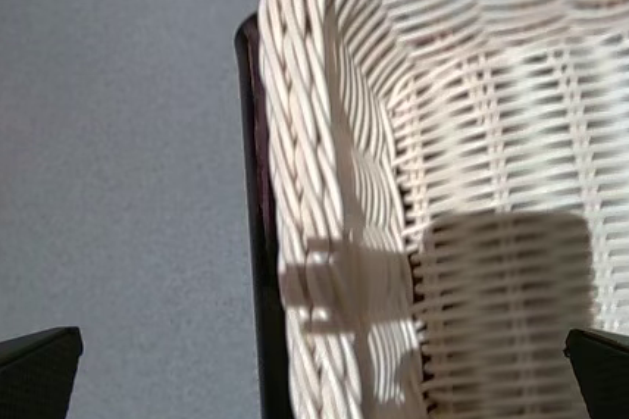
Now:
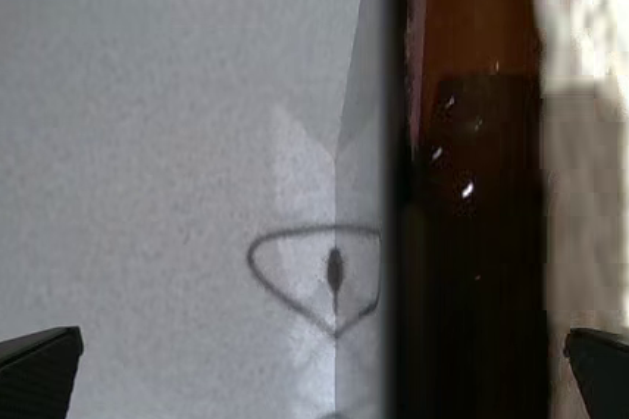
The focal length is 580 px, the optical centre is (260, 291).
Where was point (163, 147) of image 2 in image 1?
[152, 247]
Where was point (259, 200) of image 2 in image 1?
[240, 288]
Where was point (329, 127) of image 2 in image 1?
hidden
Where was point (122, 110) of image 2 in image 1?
[115, 218]
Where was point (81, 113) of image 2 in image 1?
[80, 224]
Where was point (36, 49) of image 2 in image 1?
[40, 171]
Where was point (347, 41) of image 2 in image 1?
hidden
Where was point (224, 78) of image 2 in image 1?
[201, 182]
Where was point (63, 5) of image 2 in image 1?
[63, 132]
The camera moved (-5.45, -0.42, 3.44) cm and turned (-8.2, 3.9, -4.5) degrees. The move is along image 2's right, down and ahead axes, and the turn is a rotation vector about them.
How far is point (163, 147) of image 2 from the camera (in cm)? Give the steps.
Match in image 1: (152, 247)
Lens distortion: small
Corrected for the turn = (152, 247) rotated by (8.2, -3.9, 4.5) degrees = (115, 150)
Parallax in x = 115 - 163 = -48 px
Pixels from centre = 115 - 260 = -145 px
Depth = (focal length * move right - pixels from centre * move ahead) / parallax = (580 * (-5.45) - (-145) * 3.44) / (-48) = (-3161 - (-498.8)) / (-48) = -2662.2 / (-48) = 55.5 cm
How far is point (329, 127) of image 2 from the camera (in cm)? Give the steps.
Match in image 1: hidden, so can't triangulate
Depth ~ 52.5 cm
